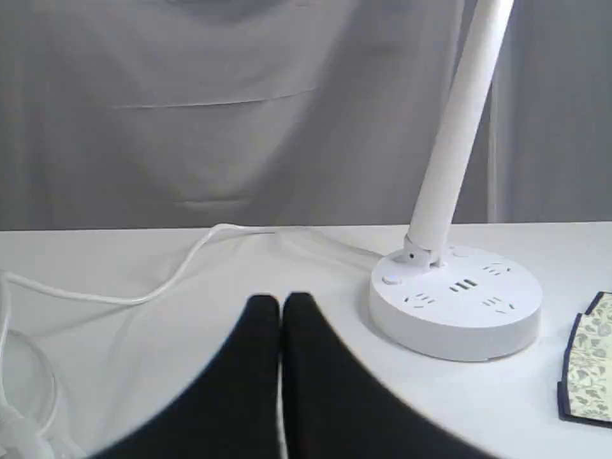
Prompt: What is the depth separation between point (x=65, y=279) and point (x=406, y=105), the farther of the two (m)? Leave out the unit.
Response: 0.81

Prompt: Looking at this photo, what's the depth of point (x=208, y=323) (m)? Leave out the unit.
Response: 0.52

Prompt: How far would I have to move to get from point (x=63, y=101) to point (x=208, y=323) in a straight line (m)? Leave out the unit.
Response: 1.15

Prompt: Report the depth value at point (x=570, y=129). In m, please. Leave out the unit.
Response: 1.39

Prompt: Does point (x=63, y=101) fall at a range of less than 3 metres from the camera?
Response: Yep.

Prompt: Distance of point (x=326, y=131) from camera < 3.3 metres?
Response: Yep.

